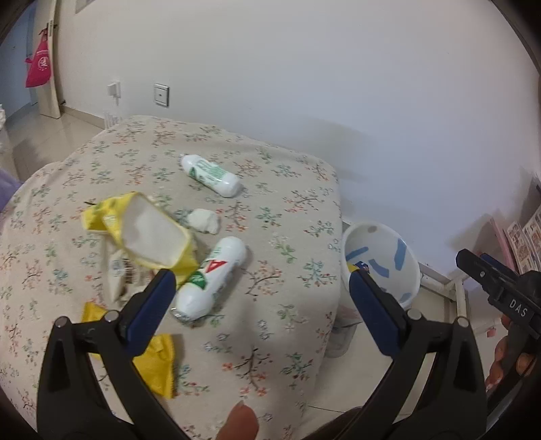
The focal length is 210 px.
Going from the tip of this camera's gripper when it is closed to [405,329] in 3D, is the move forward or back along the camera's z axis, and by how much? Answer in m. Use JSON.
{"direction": "back", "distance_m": 0.075}

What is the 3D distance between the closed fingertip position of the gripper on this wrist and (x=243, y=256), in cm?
11.1

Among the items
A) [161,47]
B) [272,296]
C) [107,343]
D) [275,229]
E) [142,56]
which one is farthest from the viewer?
[142,56]

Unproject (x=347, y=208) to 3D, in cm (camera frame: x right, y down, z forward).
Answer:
(28.4, -1.4, 64.9)

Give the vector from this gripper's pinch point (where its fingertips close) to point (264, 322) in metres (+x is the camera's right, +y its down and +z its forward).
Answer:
(0.003, 0.086, 0.077)

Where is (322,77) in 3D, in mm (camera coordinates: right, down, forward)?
(155, -346, 434)

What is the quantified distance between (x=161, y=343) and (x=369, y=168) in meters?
0.612

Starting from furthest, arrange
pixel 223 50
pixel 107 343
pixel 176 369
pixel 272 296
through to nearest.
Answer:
pixel 223 50, pixel 272 296, pixel 176 369, pixel 107 343

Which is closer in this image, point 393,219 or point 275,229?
point 275,229

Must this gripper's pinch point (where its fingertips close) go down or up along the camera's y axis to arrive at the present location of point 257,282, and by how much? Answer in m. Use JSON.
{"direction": "down", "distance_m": 0.049}

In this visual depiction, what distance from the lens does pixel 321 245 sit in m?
0.295

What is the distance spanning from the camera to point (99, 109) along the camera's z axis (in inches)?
34.69

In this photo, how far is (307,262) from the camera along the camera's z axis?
272 mm

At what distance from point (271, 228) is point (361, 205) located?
0.446 metres

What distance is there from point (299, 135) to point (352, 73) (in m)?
0.241

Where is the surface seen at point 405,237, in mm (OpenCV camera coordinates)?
(510, 88, 605)

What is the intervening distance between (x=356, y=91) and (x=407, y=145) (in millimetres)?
196

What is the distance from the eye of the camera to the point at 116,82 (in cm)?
68.7

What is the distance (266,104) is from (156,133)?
326 mm

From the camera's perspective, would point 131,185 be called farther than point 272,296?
Yes

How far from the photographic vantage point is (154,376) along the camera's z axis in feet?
0.450

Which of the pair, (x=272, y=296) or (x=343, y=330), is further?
(x=343, y=330)

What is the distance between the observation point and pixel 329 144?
0.549 m

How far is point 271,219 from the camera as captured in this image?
31.1cm

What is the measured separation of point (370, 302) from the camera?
3.15 inches

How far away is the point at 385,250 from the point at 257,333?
13.46 inches

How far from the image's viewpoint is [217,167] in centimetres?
32.3
